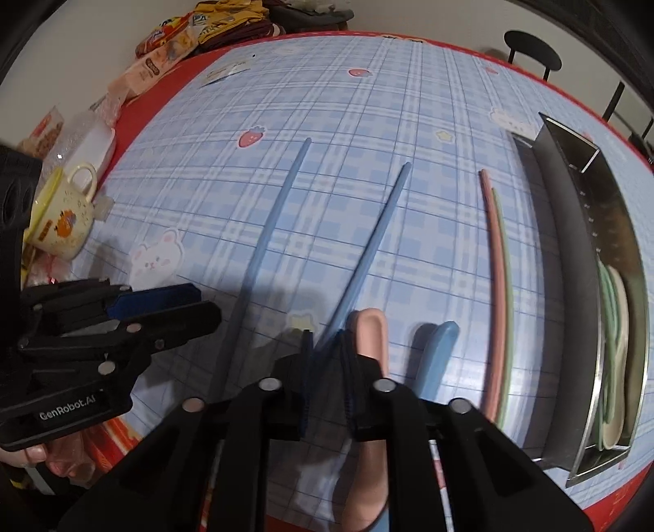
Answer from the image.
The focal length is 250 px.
Q: Please tell me the depth of point (276, 358) as seen from the camera.
A: Maybe 5.2 in.
Q: Please tell me the depth of point (290, 411) as seen from the camera.
A: Maybe 2.7 in.
Q: Please tell me the depth of point (296, 378) as seen from the camera.
A: Maybe 3.2 in.
Q: Please tell me the depth of point (180, 262) as seen from the camera.
A: Maybe 6.5 in.
Q: Please tell me the depth of point (350, 119) as seen from the camera.
A: Maybe 7.7 in.
